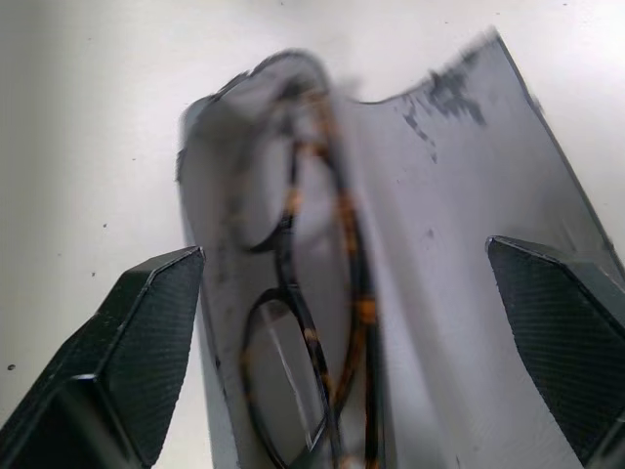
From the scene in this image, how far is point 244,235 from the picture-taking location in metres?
0.132

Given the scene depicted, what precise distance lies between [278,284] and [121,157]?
0.334 feet

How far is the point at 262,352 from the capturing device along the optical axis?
12.6cm

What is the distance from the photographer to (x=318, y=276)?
0.435 feet

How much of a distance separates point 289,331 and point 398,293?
0.039 meters

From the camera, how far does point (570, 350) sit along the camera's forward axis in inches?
2.73

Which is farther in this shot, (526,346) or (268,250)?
(268,250)

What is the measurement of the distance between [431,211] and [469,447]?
0.073 m

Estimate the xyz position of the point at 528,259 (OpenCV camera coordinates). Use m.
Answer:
(0.048, 0.006, 0.083)

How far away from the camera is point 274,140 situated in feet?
0.470

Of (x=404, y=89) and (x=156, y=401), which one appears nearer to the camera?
(x=156, y=401)

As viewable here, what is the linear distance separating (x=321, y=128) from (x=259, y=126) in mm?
24

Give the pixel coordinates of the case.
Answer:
[459,196]

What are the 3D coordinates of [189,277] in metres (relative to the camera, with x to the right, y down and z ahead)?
(-0.027, 0.010, 0.090)

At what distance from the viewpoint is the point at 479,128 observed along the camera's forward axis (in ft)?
0.464

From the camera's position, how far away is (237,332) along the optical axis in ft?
0.408

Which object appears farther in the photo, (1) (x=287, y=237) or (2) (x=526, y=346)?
(1) (x=287, y=237)

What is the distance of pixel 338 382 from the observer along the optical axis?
12.2 centimetres
